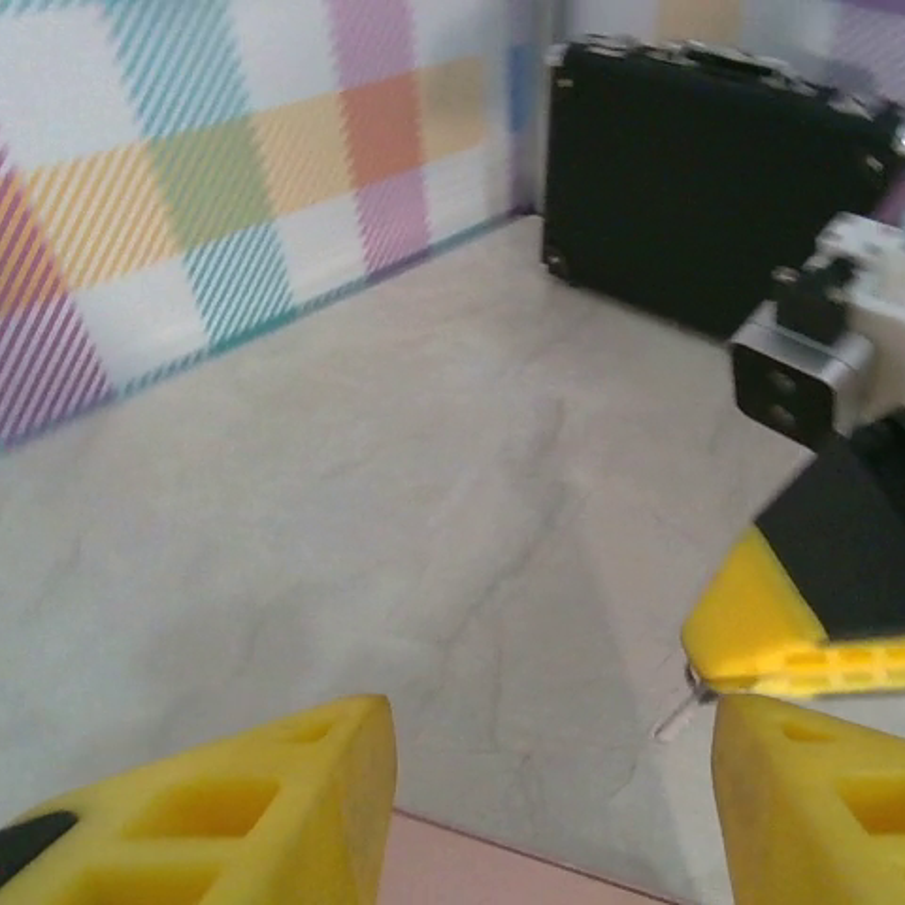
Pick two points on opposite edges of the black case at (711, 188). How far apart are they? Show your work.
Physical size ~ 21.6 cm
Edges: (670, 319), (754, 57)
Size in the image = sqrt((754 - 670)**2 + (319 - 57)**2) = 275 px
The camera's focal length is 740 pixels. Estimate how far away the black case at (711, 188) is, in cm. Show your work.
Depth = focal length * physical size / size in the image = 740 * 21.6 / 275 = 58.1 cm
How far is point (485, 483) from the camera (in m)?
0.53
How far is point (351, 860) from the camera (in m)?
0.07
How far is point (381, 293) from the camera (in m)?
0.71
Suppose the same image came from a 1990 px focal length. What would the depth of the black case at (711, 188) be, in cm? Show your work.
Depth = focal length * physical size / size in the image = 1990 * 21.6 / 275 = 156.3 cm
